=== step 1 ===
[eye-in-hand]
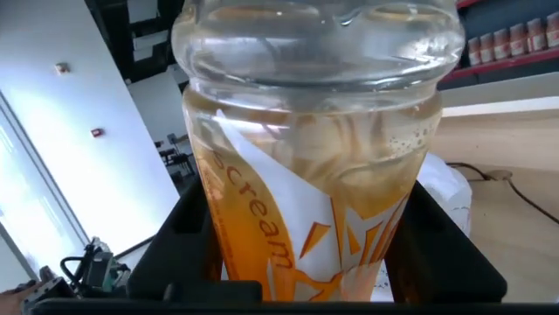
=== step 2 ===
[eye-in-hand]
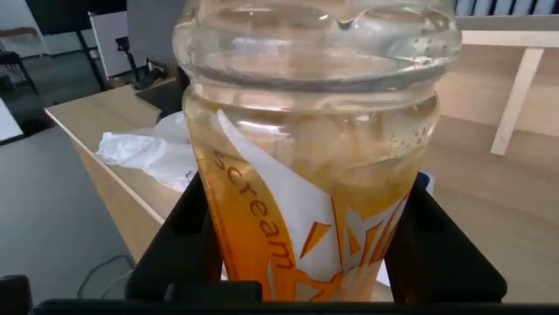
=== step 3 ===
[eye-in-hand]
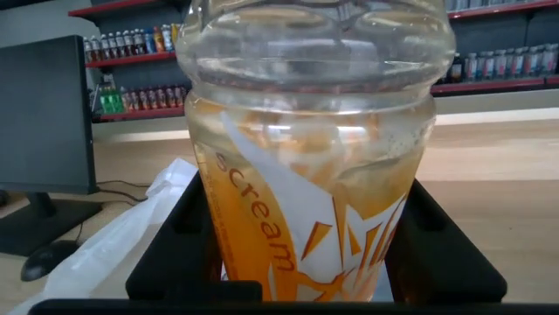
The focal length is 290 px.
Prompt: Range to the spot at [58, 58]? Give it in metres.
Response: Somewhere near 0.47m.

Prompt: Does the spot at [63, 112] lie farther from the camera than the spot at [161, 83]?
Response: No.

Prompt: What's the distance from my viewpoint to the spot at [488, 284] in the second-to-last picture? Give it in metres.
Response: Its depth is about 0.06m.

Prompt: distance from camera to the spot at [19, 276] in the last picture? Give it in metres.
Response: Somewhere near 0.48m.

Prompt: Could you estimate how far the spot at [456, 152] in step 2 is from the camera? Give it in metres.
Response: 0.45m, roughly.

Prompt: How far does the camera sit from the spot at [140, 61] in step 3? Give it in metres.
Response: It's 2.05m away.

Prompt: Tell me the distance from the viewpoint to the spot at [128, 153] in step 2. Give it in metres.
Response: The camera is 0.36m from the spot at [128, 153] in step 2.

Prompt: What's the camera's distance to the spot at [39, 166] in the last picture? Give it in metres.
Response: Maybe 0.52m.

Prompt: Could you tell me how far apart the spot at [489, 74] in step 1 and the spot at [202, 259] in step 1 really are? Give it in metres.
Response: approx 2.32m

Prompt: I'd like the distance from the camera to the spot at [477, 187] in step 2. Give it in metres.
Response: I'd estimate 0.38m.

